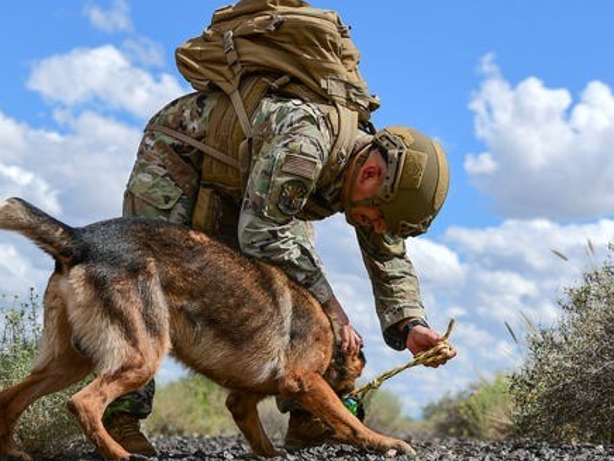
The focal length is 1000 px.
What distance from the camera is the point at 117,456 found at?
616cm

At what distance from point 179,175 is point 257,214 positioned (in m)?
1.07

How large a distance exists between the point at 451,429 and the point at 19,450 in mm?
7732

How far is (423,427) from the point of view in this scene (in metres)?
15.3

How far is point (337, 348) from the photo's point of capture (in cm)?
716

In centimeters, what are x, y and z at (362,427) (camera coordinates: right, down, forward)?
(38, 134, 677)

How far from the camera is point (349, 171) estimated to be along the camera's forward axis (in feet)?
23.7

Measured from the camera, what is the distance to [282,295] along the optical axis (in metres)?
6.85

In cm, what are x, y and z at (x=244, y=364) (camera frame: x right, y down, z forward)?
(-42, 89, 664)

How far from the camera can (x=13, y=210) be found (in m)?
5.97

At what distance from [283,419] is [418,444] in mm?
4317

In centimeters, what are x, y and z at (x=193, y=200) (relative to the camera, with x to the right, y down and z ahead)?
(-87, -23, 771)

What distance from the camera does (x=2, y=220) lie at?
5.97 m

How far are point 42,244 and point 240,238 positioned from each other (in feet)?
4.47

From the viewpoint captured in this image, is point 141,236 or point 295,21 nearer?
point 141,236

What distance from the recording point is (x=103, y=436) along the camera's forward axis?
6130mm

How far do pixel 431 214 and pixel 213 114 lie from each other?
1.80m

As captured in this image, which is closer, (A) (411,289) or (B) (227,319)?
(B) (227,319)

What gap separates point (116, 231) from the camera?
20.4 ft

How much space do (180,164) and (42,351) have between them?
1846 mm

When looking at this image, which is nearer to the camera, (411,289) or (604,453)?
(604,453)
